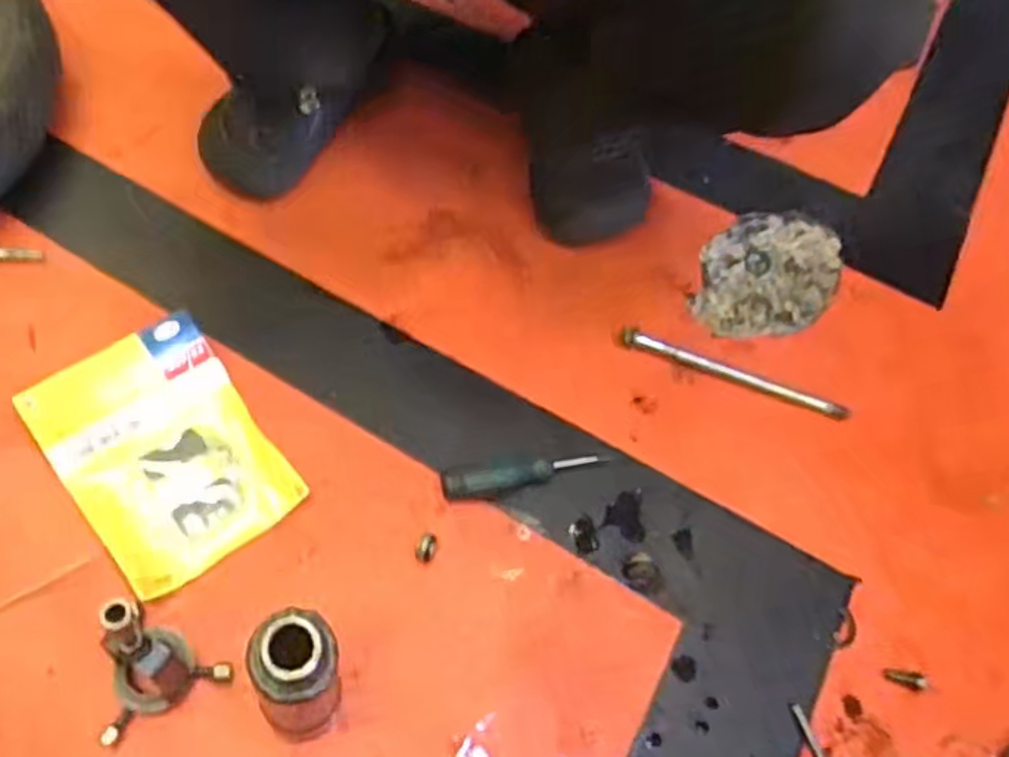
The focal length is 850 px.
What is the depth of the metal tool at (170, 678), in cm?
54.5
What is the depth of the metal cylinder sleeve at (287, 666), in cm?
51.3
